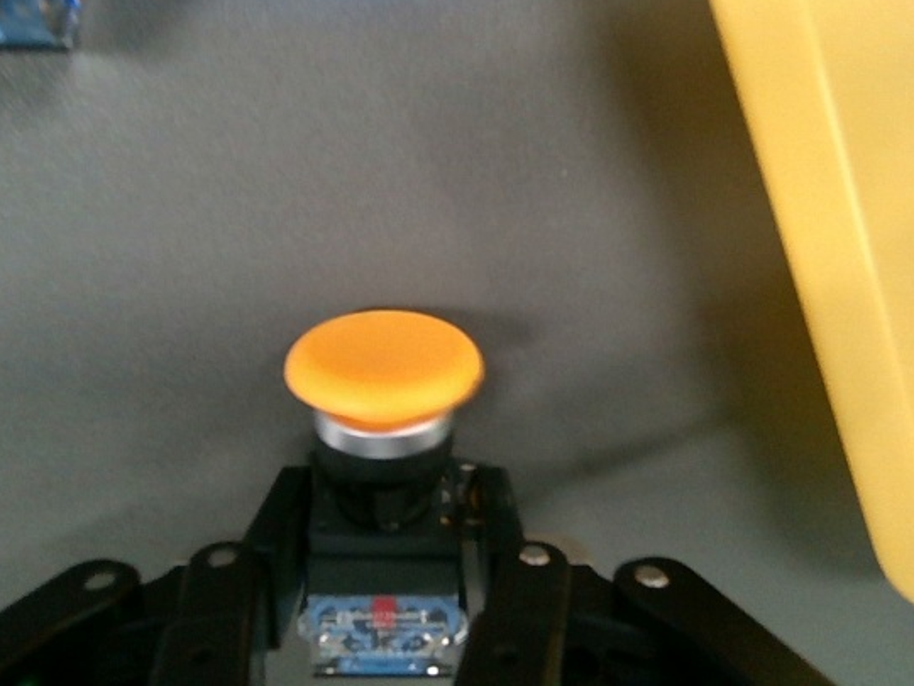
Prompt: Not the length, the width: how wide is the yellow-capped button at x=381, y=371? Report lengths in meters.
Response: About 0.040 m.

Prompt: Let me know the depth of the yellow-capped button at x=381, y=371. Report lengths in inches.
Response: The yellow-capped button at x=381, y=371 sits about 5.1 in away.

